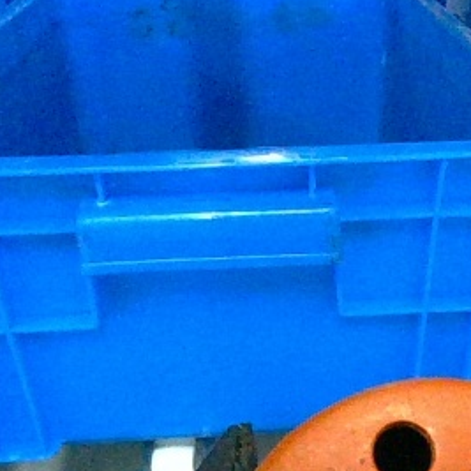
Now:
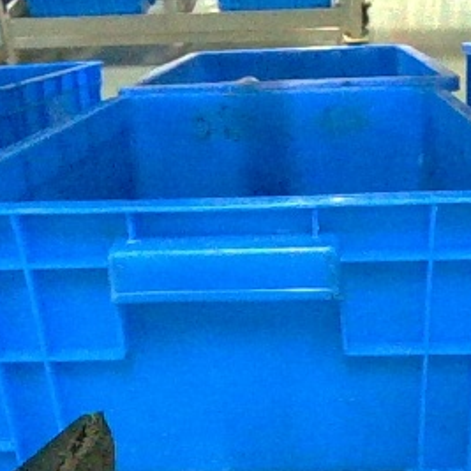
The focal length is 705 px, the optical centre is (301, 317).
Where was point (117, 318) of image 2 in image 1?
[89, 286]
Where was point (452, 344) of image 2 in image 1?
[452, 301]
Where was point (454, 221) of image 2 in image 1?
[462, 175]
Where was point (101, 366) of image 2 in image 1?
[71, 335]
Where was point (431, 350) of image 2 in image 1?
[430, 307]
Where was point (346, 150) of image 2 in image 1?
[302, 49]
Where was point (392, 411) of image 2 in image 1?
[385, 368]
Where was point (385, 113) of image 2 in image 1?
[344, 7]
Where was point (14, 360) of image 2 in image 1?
out of view
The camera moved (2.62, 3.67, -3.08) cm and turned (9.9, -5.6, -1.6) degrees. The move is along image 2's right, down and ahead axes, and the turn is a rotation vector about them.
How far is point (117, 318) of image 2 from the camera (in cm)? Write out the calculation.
Match in image 1: (89, 286)
Lens distortion: small
With the camera's turn undone = (89, 286) rotated by (-9.9, 5.6, 1.6) degrees = (160, 403)
Parallax in y = 403 - 318 = 85 px
Pixels from centre = 403 - 317 = 86 px
Depth = (focal length * move down - pixels from centre * move ahead) / parallax = (705 * 3.67 - 86 * (-3.08)) / 85 = (2587.35 - (-264.88)) / 85 = 2852.23 / 85 = 33.6 cm
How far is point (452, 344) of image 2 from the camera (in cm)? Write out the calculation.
Match in image 1: (452, 301)
Lens distortion: small
With the camera's turn undone = (452, 301) rotated by (-9.9, 5.6, 1.6) degrees = (527, 430)
Parallax in y = 430 - 344 = 86 px
Pixels from centre = 430 - 317 = 113 px
Depth = (focal length * move down - pixels from centre * move ahead) / parallax = (705 * 3.67 - 113 * (-3.08)) / 86 = (2587.35 - (-348.04)) / 86 = 2935.39 / 86 = 34.1 cm
